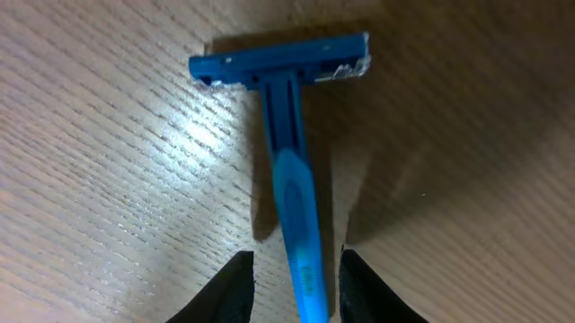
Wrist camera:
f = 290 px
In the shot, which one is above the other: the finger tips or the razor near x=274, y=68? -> The razor near x=274, y=68 appears above the finger tips in the shot.
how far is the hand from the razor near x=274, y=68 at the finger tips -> I'd put it at 0.062 m.
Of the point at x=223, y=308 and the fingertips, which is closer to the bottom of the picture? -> The point at x=223, y=308 is nearer the bottom of the picture than the fingertips.
